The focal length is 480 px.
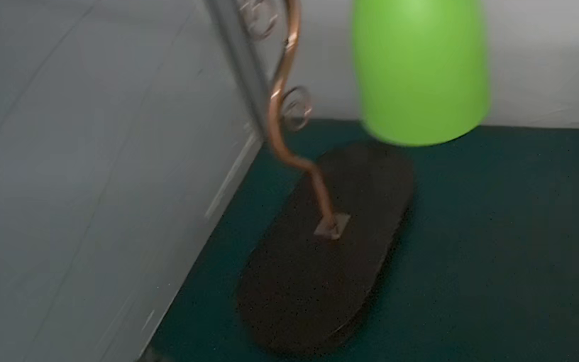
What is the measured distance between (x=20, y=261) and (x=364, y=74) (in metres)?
0.28

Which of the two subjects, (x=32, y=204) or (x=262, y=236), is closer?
(x=32, y=204)

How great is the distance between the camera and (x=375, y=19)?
23.2 centimetres

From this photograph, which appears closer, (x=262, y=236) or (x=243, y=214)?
(x=262, y=236)

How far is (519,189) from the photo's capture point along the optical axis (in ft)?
1.44

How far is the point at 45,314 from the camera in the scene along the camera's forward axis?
1.354 feet

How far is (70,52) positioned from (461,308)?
359 mm

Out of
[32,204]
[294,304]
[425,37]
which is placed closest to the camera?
[425,37]

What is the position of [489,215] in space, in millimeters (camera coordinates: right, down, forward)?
(191, 32, 431)

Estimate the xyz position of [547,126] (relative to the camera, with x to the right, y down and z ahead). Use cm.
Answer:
(28.7, -5.5, 48.1)

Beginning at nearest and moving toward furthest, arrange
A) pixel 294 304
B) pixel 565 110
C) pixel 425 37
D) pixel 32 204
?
pixel 425 37 → pixel 32 204 → pixel 294 304 → pixel 565 110

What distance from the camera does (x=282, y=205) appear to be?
1.755 ft

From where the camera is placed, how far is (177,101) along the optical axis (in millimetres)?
497

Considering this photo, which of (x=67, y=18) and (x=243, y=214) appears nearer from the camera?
(x=67, y=18)

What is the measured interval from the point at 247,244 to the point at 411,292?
180 mm

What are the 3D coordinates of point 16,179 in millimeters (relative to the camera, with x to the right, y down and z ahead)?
(-179, -5, 386)

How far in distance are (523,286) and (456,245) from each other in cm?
6.9

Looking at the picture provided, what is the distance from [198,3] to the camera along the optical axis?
0.51 metres

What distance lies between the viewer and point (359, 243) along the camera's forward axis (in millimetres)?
441

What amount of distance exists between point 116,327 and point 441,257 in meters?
0.28

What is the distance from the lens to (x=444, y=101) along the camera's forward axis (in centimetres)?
24.7

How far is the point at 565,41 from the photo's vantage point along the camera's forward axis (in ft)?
1.36

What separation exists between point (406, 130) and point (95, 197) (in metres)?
0.28
